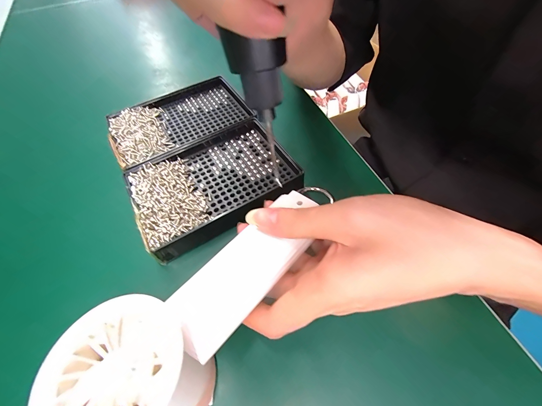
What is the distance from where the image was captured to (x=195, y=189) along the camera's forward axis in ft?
0.723

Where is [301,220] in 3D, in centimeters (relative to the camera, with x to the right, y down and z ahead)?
(1.8, 1.0, 15.0)

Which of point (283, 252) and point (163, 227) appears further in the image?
point (163, 227)

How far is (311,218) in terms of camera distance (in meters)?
0.147

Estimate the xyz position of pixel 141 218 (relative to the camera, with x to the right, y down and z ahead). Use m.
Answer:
(-0.099, 0.012, 0.195)

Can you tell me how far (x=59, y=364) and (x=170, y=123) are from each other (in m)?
0.219

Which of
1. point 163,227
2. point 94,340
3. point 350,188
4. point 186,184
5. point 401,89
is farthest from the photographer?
point 401,89

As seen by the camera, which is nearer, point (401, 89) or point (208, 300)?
point (208, 300)

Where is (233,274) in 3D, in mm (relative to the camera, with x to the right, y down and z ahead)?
(-24, 45, 160)

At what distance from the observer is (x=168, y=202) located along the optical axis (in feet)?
0.664

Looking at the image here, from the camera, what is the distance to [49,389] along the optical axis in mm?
109

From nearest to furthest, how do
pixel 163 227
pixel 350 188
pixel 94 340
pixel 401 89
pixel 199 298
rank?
pixel 94 340 → pixel 199 298 → pixel 163 227 → pixel 350 188 → pixel 401 89

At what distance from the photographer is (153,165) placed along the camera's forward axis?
227 millimetres

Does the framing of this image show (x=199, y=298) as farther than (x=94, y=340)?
Yes

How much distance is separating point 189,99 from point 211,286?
0.734ft

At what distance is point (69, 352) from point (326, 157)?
0.229 meters

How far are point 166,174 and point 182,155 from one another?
2.8cm

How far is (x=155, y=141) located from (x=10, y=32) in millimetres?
453

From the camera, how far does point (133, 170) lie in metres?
0.224

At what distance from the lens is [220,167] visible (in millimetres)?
234

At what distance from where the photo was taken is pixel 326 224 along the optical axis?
0.141 metres

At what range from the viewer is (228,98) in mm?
291

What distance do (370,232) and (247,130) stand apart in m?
0.172
